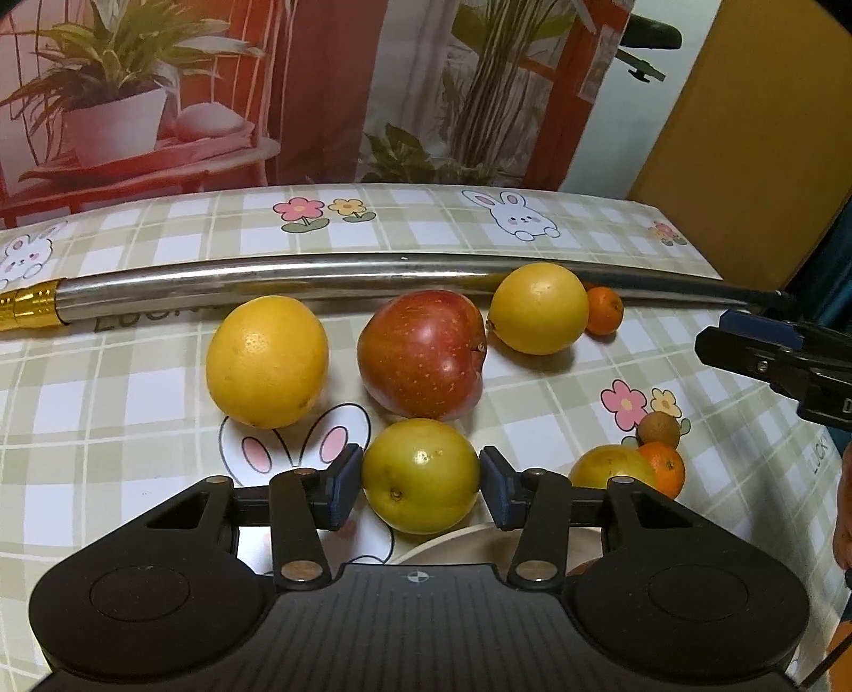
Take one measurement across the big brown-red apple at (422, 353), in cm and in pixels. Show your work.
Physical span ≈ 5.6 cm
Endpoints: (357, 349), (484, 357)
Span in the image = sqrt((484 - 357)^2 + (357 - 349)^2) = 127 px
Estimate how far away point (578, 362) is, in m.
0.239
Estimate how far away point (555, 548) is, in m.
0.066
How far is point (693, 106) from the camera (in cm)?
36.9
